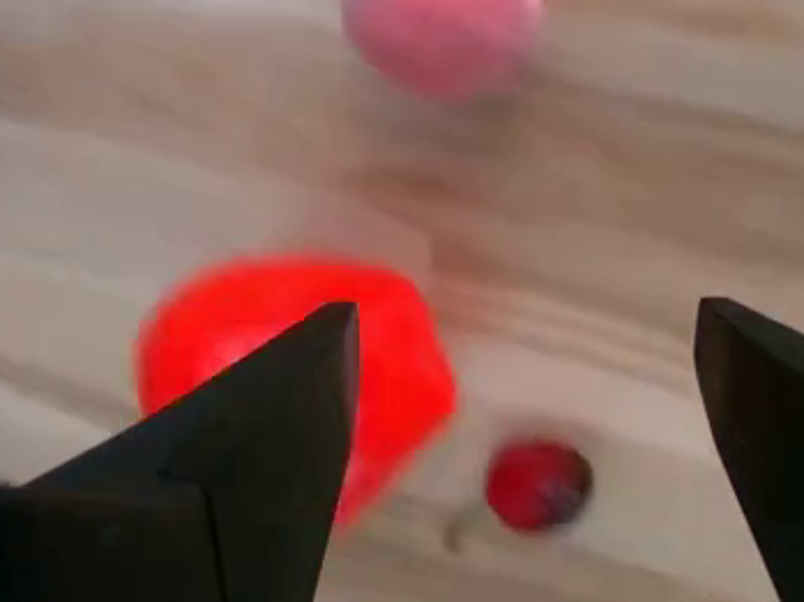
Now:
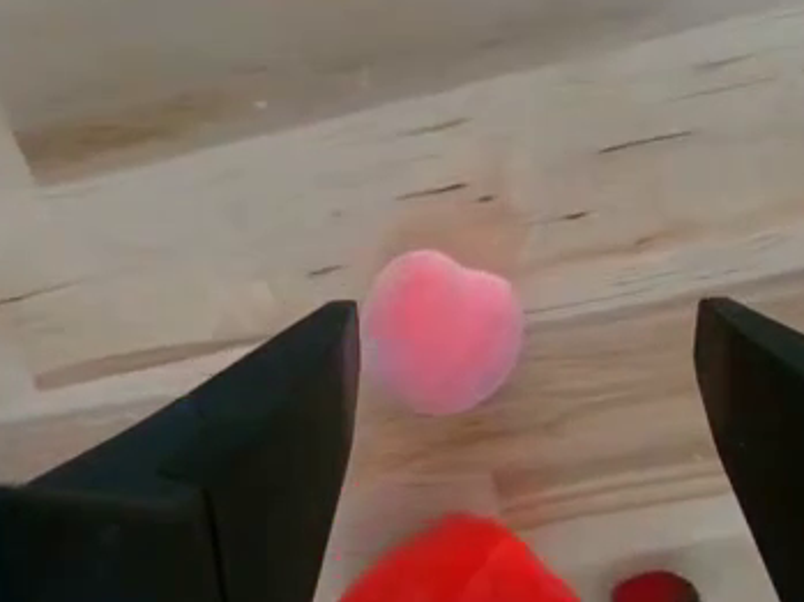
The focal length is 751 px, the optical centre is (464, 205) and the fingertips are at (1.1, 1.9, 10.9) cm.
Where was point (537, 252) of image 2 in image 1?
out of view
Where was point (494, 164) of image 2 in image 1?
out of view
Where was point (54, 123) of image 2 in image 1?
out of view
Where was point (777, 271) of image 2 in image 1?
out of view
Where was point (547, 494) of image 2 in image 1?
[481, 293]
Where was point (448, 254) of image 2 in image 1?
out of view
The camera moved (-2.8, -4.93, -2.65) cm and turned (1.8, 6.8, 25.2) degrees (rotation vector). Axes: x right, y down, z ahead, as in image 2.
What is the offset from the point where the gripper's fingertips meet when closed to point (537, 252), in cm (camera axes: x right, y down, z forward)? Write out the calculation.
Same point in image 1: out of view, so can't triangulate
Depth by eye ≈ 16.6 cm
Right of the camera = (x - centre x) * depth / focal length = (537 - 464) * 16.6 / 751 = 1.6 cm
Down from the camera = (y - centre y) * depth / focal length = (252 - 205) * 16.6 / 751 = 1.0 cm
Offset = (right, down, depth) - fingertips = (1.6, 1.0, 16.6) - (1.1, 1.9, 10.9) = (0.5, -0.9, 5.7) cm
Between the fingers? no
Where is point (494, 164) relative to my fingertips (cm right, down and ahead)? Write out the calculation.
Same point in image 1: out of view, so can't triangulate
Depth by eye ≈ 15.8 cm
Right of the camera = (x - centre x) * depth / focal length = (494 - 464) * 15.8 / 751 = 0.6 cm
Down from the camera = (y - centre y) * depth / focal length = (164 - 205) * 15.8 / 751 = -0.9 cm
Offset = (right, down, depth) - fingertips = (0.6, -0.9, 15.8) - (1.1, 1.9, 10.9) = (-0.5, -2.8, 4.9) cm
Between the fingers? no
